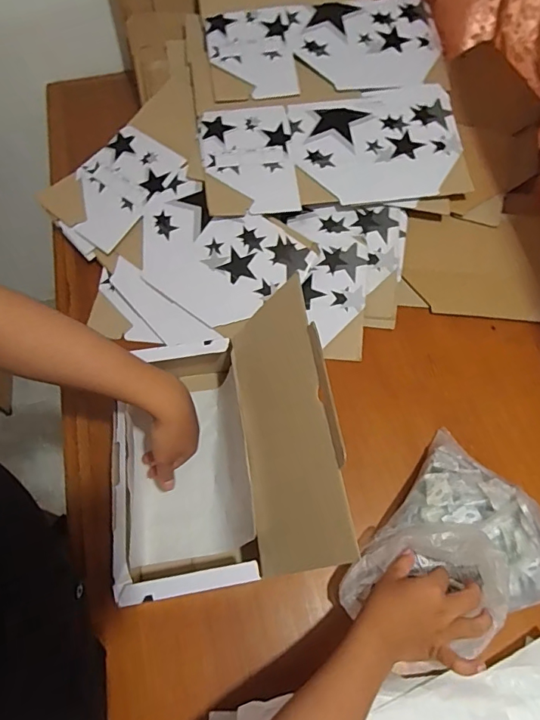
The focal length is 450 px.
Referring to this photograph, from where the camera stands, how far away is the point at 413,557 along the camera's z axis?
517 mm

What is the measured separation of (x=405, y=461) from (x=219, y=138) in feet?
1.907

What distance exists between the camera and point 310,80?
30.56 inches

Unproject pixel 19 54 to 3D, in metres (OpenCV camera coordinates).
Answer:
(-0.596, -0.726, 1.064)

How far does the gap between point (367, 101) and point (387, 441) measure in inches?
22.46

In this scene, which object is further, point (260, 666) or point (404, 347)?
point (404, 347)

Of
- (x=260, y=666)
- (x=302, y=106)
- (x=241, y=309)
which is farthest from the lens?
(x=302, y=106)

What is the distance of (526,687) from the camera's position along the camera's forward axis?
1.543 feet

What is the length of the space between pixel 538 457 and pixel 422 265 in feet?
1.074

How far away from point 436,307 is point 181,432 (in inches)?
17.70

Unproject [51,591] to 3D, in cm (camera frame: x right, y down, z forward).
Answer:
(-21.4, 22.7, 43.8)

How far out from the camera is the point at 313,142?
73.7cm

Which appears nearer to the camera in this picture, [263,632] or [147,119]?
[263,632]

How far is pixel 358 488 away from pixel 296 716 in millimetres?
279

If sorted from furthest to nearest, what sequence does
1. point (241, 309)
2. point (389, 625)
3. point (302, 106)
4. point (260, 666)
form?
point (302, 106)
point (241, 309)
point (260, 666)
point (389, 625)

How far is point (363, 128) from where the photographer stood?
74.8 cm

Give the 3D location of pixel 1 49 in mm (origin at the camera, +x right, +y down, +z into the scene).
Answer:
(-620, -716, 1031)

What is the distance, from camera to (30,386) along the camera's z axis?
1.441 m

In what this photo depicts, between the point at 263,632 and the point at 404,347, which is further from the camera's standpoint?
the point at 404,347

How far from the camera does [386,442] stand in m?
0.624

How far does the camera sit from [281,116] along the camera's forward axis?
0.745 m

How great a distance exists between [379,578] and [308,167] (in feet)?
1.978

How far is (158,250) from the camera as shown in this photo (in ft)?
2.341
